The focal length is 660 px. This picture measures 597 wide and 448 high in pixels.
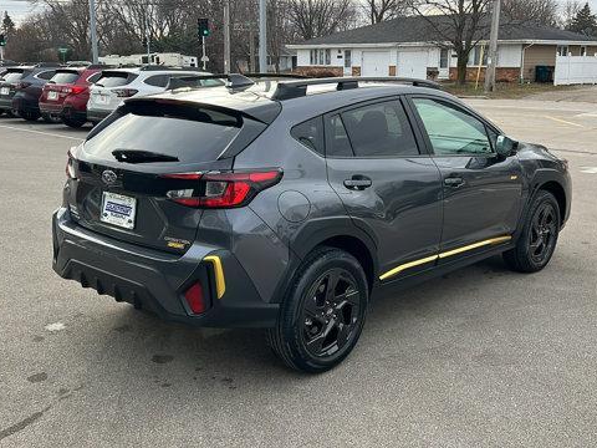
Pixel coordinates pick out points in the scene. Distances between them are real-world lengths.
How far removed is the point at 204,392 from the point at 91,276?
92 cm

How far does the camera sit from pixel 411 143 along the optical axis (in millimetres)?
4353

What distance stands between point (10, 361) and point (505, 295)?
11.5 ft

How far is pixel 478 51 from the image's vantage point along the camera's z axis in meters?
47.6

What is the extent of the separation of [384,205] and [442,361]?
3.26 feet

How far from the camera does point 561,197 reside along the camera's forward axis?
19.1 ft

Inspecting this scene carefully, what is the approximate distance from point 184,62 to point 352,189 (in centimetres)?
6140

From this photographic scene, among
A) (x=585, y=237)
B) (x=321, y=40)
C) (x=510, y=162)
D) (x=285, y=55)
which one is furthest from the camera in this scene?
(x=285, y=55)

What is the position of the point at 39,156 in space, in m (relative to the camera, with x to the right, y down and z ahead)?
(-4.77, -1.25, 12.41)

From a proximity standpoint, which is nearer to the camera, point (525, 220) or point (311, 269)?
point (311, 269)

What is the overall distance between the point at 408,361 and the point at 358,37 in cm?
5126

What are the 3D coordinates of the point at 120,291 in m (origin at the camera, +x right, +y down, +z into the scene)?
(-0.96, 0.37, 3.62)

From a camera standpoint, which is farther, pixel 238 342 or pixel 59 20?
pixel 59 20

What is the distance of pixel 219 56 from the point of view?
65.2 m

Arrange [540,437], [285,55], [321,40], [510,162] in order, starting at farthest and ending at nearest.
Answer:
[285,55], [321,40], [510,162], [540,437]

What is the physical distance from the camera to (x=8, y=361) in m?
3.98

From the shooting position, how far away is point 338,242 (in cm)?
385

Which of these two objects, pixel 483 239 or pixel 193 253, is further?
pixel 483 239

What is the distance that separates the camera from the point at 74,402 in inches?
138

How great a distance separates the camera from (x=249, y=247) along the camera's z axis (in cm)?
334

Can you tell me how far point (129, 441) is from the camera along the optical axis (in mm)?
3157

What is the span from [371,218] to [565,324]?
5.55 ft

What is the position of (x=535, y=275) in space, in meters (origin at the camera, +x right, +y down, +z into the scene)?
(2.03, 0.44, 5.59)
